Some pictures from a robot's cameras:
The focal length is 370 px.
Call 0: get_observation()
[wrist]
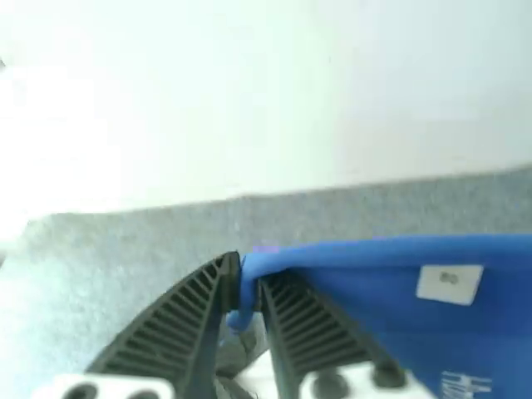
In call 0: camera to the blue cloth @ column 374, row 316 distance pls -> ~5.0 in
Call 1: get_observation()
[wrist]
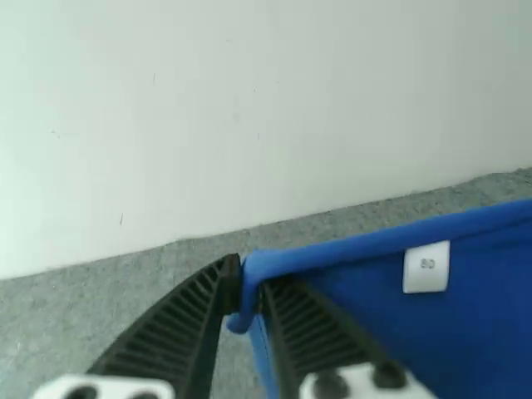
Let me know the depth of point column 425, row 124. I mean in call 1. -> ~18.5 in
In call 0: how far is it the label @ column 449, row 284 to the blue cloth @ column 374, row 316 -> ~1.0 in
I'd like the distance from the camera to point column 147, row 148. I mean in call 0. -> ~21.6 in
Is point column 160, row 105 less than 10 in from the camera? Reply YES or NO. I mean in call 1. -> NO
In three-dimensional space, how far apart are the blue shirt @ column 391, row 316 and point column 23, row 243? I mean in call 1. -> ~20.6 in
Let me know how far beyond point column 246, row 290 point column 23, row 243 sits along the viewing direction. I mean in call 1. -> ~15.2 in
